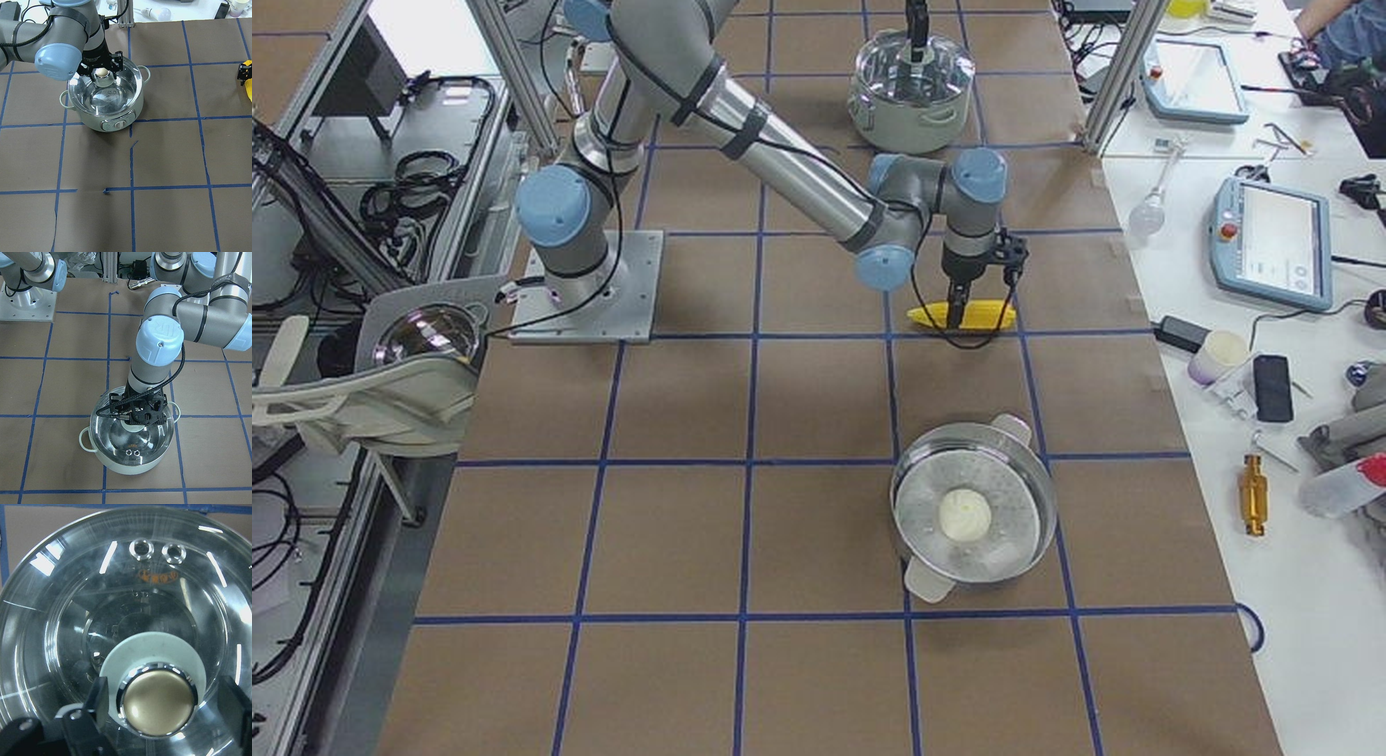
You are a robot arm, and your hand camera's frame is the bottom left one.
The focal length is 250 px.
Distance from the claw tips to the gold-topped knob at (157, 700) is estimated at 3 cm.
